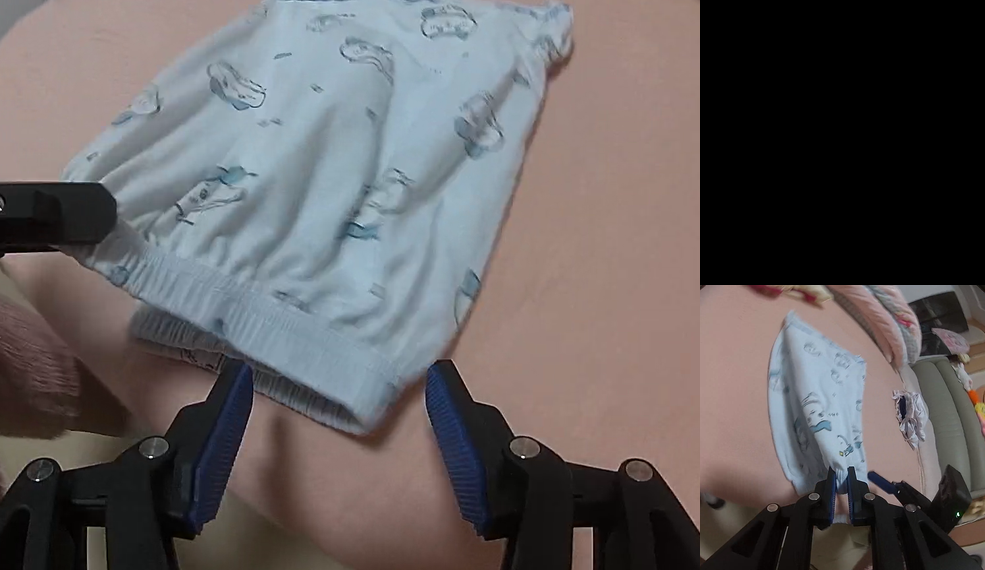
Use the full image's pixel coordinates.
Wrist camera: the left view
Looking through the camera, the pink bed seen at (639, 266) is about 5.6 inches away.
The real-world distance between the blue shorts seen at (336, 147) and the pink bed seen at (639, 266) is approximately 5.6 inches.
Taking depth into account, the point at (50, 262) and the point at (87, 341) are 2.5 inches apart.
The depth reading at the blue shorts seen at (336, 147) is 6.4 inches.
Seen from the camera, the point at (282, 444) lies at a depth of 5.1 inches.
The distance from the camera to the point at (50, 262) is 6.9 inches.
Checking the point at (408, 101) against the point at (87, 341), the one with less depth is the point at (87, 341).
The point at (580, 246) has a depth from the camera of 5.9 inches.
